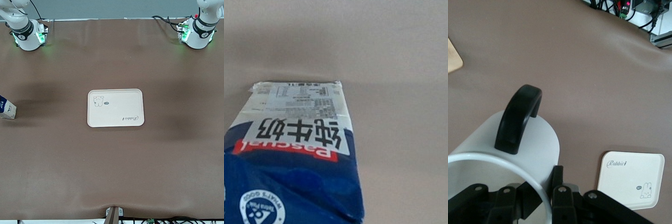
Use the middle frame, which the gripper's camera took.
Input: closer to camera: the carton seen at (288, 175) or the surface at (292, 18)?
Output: The carton seen at (288, 175)
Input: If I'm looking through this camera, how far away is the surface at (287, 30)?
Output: 26.8 cm
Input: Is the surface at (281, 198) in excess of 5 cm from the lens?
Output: Yes
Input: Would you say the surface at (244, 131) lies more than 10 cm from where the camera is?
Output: Yes
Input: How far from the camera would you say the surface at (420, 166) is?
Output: 32.1 cm
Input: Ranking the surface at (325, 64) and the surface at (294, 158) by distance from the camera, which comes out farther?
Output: The surface at (325, 64)
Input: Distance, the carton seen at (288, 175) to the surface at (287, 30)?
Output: 16.8 cm
